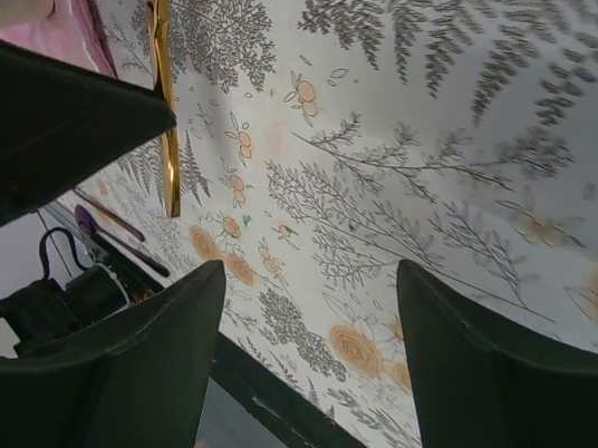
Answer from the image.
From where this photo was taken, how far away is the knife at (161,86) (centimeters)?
Approximately 20.9 cm.

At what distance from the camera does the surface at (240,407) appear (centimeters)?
The camera is 51.7 cm from the surface at (240,407).

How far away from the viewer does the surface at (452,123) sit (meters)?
Estimated at 0.153 m.

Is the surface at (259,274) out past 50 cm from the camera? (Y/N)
N.

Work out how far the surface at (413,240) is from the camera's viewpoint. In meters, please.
0.195 m or so.

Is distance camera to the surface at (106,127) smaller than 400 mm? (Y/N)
Y.

